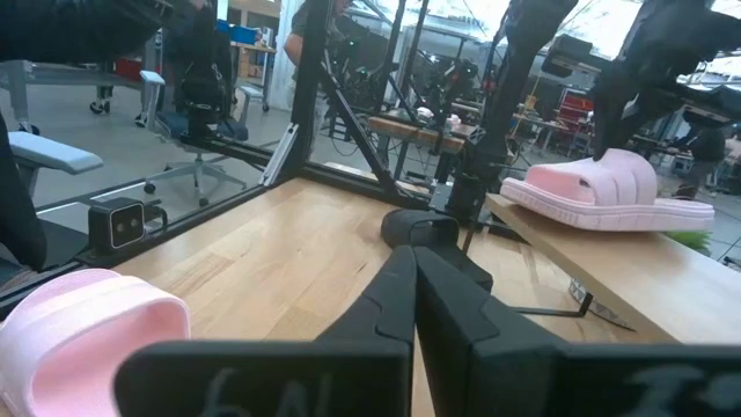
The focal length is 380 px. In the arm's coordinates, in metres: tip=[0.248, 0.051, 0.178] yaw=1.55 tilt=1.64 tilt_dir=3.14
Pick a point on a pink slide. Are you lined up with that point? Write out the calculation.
Pink slide: at (595, 196)
Where the gripper would land if lowered vertically: below the image
Gap right in the image ≈ 0.187 m
Gap up in the image ≈ 0.213 m
Image right, in the arm's axes = (cos(yaw), sin(yaw)) = (cos(1.55), sin(1.55)) = (0.021, 1.000)
Image up, in the arm's axes = (-sin(yaw), cos(yaw)) = (-1.000, 0.021)
Move = gap right * image right + gap up * image up = 0.187 * (0.021, 1.000) + 0.213 * (-1.000, 0.021) = (-0.209, 0.191) m
Goal = tip + move = (0.248, 0.051) + (-0.209, 0.191) = (0.039, 0.242) m
Length of the move = sqrt((-0.209)^2 + 0.191^2) = 0.283 m
Lined up (within 0.02 m)? 0.283 >= 0.02, so no
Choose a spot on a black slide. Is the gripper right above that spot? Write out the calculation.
Black slide: at (415, 227)
Where the gripper would land if lowered vertically: below the image
Gap right in the image ≈ 0.083 m
Gap up in the image ≈ 0.416 m
Image right, in the arm's axes = (cos(yaw), sin(yaw)) = (cos(1.55), sin(1.55)) = (0.021, 1.000)
Image up, in the arm's axes = (-sin(yaw), cos(yaw)) = (-1.000, 0.021)
Move = gap right * image right + gap up * image up = 0.083 * (0.021, 1.000) + 0.416 * (-1.000, 0.021) = (-0.414, 0.092) m
Goal = tip + move = (0.248, 0.051) + (-0.414, 0.092) = (-0.166, 0.143) m
Length of the move = sqrt((-0.414)^2 + 0.092^2) = 0.424 m
Lined up (within 0.02 m)? 0.424 >= 0.02, so no
